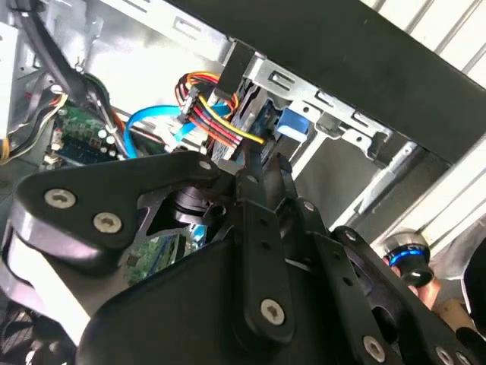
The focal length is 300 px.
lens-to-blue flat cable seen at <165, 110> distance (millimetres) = 194
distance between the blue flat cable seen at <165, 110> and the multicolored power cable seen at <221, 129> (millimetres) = 49
